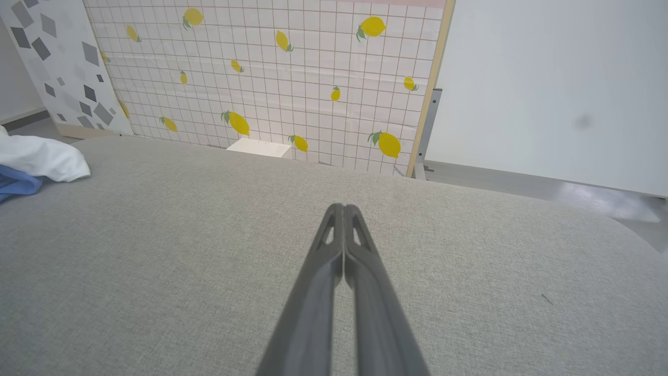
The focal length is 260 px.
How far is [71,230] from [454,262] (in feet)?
1.408

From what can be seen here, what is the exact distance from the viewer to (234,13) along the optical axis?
765 millimetres

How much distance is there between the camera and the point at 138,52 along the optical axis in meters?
0.911

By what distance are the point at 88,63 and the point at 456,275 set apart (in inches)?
57.06

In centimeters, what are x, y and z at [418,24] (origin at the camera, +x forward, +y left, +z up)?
(67.4, -22.5, 43.3)

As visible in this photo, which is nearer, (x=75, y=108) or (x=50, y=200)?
(x=50, y=200)

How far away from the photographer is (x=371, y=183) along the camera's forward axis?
0.397m

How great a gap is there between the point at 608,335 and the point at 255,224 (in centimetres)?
36.0

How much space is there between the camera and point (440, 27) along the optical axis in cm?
66.5

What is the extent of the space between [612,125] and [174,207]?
4.165 ft

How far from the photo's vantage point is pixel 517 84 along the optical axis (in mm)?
835

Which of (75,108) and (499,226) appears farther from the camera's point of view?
(75,108)

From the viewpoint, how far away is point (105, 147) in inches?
18.45

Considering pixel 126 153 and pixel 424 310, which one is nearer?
pixel 424 310

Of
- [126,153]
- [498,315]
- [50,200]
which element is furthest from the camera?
[126,153]

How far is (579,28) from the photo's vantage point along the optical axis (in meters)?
0.716

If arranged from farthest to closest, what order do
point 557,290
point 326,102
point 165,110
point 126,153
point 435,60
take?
point 165,110
point 326,102
point 435,60
point 126,153
point 557,290

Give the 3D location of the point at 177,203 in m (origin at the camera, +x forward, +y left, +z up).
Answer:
(0.327, 0.201, -0.021)

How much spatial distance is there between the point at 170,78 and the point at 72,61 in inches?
19.12

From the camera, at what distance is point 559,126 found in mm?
868

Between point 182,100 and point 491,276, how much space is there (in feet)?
3.682

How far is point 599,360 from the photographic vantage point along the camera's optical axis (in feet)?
0.647

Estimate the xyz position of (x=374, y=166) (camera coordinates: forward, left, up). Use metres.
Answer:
(0.921, -0.144, 0.075)
